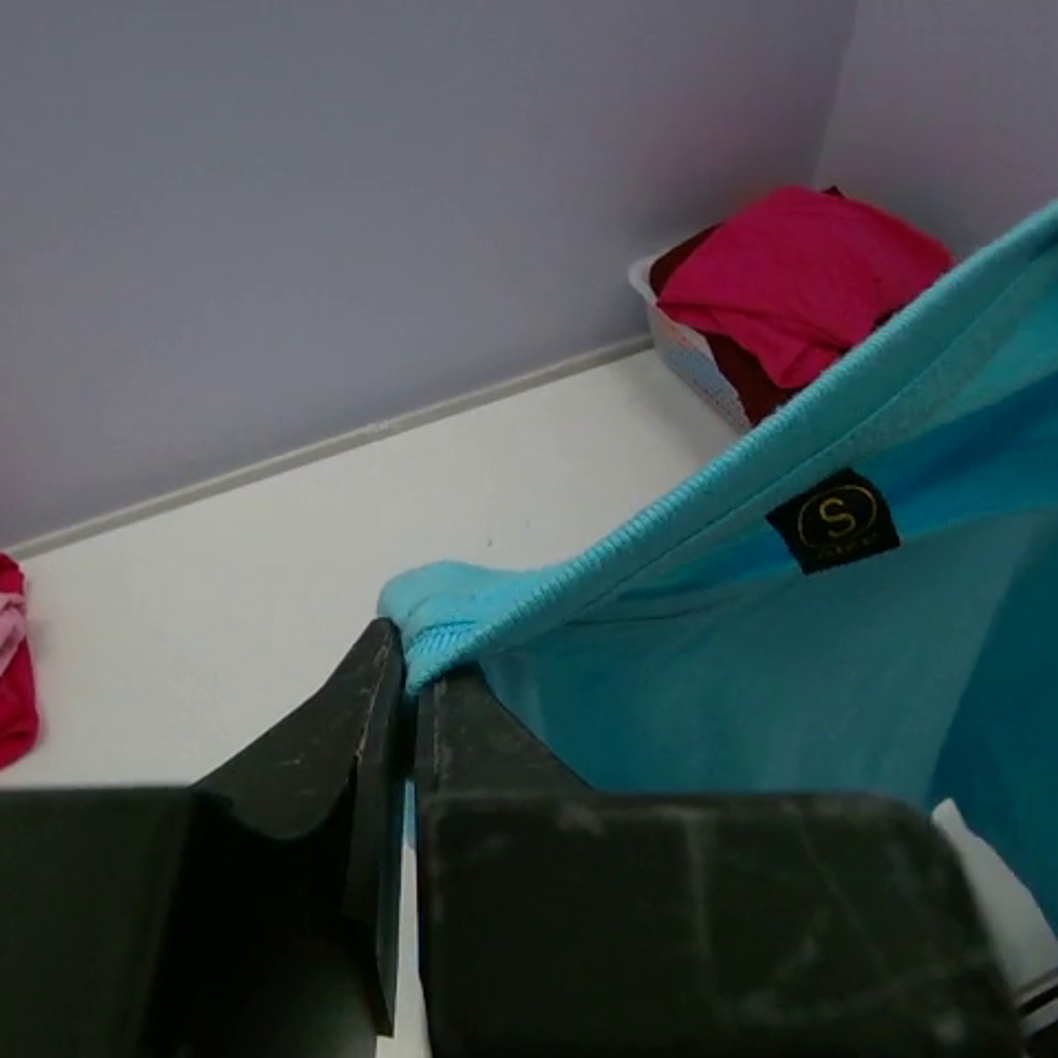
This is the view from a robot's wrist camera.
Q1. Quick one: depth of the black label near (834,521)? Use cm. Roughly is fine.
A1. Approx. 13cm

